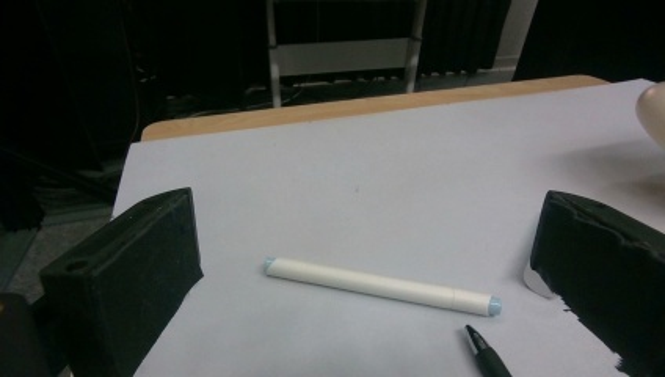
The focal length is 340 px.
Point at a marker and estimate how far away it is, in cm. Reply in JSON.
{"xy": [444, 297], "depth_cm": 20.5}
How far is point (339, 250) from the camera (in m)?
0.248
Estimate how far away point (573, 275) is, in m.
0.075
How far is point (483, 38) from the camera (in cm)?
238.8
